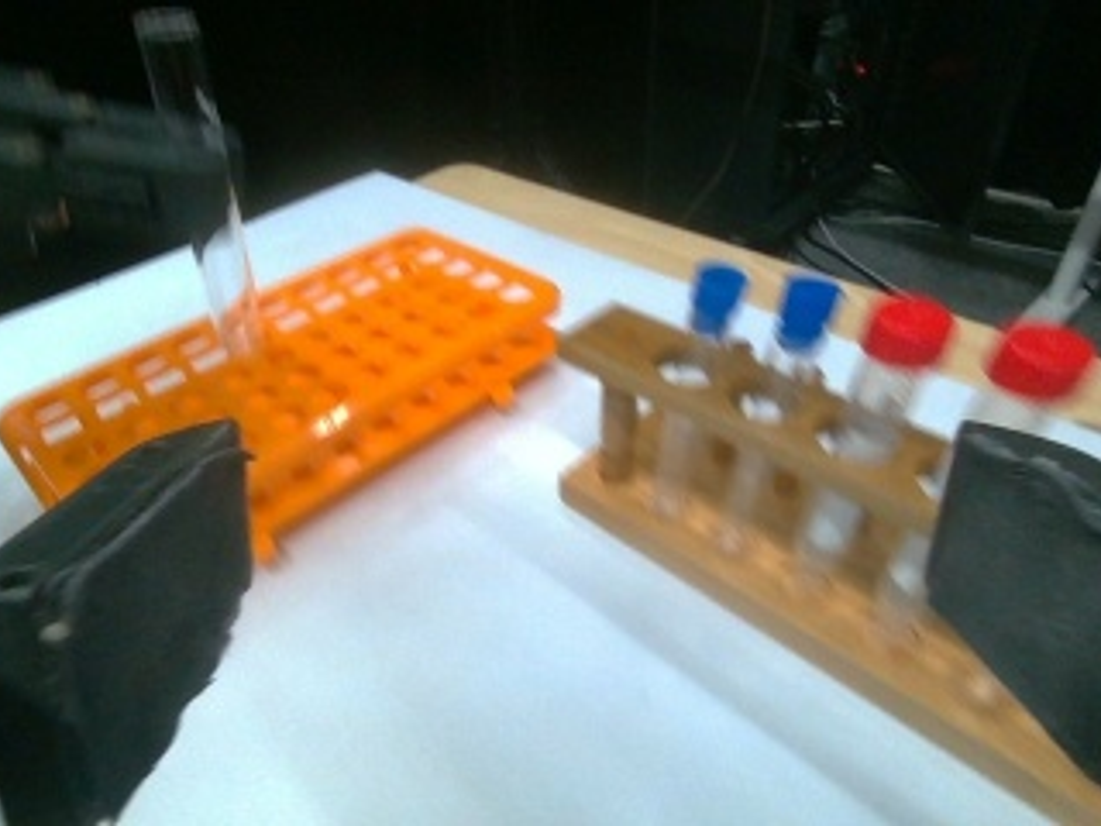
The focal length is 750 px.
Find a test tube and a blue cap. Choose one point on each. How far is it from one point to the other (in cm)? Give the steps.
Test tube: at (717, 294), depth ~ 22.8 cm
Blue cap: at (810, 301), depth ~ 21.1 cm
Offset in the image plane ~ 2.2 cm
Depth offset = 22.8 - 21.1 = 1.7 cm
Distance = sqrt(offset in the image plane**2 + depth offset**2) = sqrt(2.2**2 + 1.7**2) = 2.8 cm
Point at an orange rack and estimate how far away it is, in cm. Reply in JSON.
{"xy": [404, 332], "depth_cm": 35.6}
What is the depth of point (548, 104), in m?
1.595
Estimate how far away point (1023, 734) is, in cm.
22.0
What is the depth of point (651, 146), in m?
1.558
